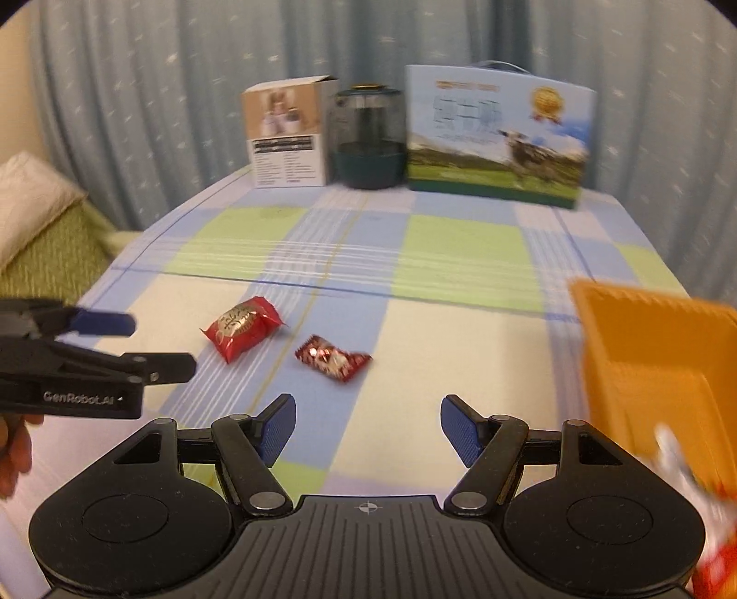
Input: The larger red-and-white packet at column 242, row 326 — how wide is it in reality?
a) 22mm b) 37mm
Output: b
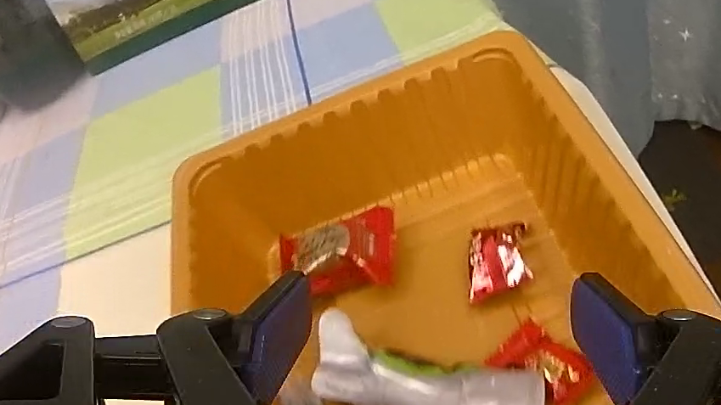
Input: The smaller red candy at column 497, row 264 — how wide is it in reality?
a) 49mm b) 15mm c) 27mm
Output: c
